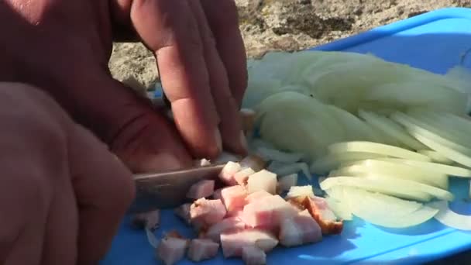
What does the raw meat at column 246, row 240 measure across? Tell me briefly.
Something like 11 millimetres.
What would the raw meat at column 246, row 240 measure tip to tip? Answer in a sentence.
It comes to about 25 millimetres.
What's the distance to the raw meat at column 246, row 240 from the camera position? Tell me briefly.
Roughly 540 millimetres.
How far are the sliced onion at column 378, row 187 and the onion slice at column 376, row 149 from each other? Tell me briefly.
Around 28 millimetres.
